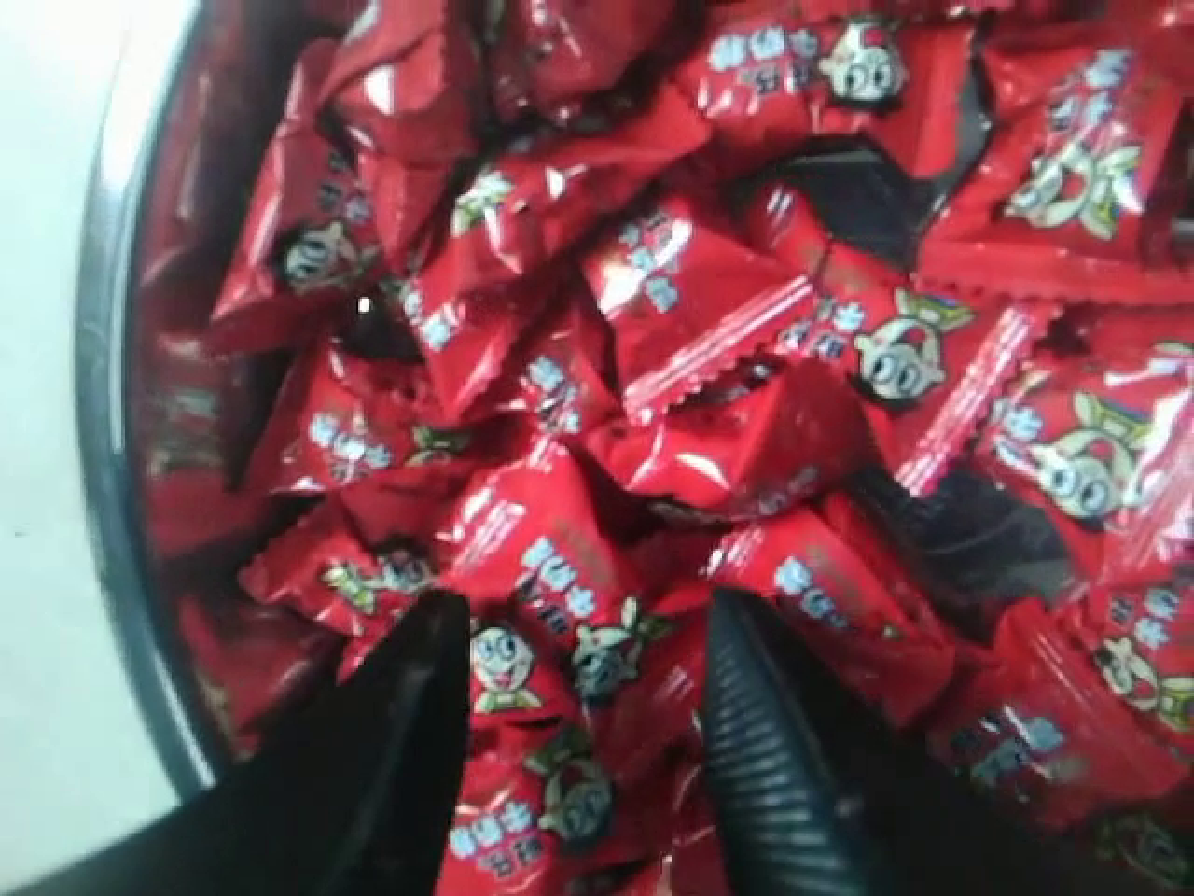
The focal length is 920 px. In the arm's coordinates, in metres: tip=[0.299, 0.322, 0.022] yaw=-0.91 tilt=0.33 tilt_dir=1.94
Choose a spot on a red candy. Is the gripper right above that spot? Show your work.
Red candy: pixel (1030, 723)
Where the gripper would land: (598, 639)
Gap right in the picture: about 0.056 m
Gap up in the picture: about -0.009 m
Picture right, in the arm's axes = (cos(yaw), sin(yaw)) = (cos(-0.91), sin(-0.91)) = (0.614, -0.790)
Picture up, in the arm's axes = (-sin(yaw), cos(yaw)) = (0.790, 0.614)
Move = gap right * picture right + gap up * picture up = 0.056 * (0.614, -0.790) + (-0.009) * (0.790, 0.614) = (0.027, -0.050) m
Goal = tip + move = (0.299, 0.322) + (0.027, -0.050) = (0.326, 0.272) m
Distance to move = sqrt(0.027^2 + (-0.050)^2) = 0.057 m
Lined up (within 0.02 m)? 0.057 >= 0.02, so no
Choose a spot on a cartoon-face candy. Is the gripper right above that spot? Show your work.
Cartoon-face candy: pixel (902, 364)
Where the gripper would land: (598, 639)
Gap right in the picture: about 0.035 m
Gap up in the picture: about 0.037 m
Picture right, in the arm's axes = (cos(yaw), sin(yaw)) = (cos(-0.91), sin(-0.91)) = (0.614, -0.790)
Picture up, in the arm's axes = (-sin(yaw), cos(yaw)) = (0.790, 0.614)
Move = gap right * picture right + gap up * picture up = 0.035 * (0.614, -0.790) + 0.037 * (0.790, 0.614) = (0.051, -0.005) m
Goal = tip + move = (0.299, 0.322) + (0.051, -0.005) = (0.350, 0.317) m
Distance to move = sqrt(0.051^2 + (-0.005)^2) = 0.051 m
Lined up (within 0.02 m)? 0.051 >= 0.02, so no
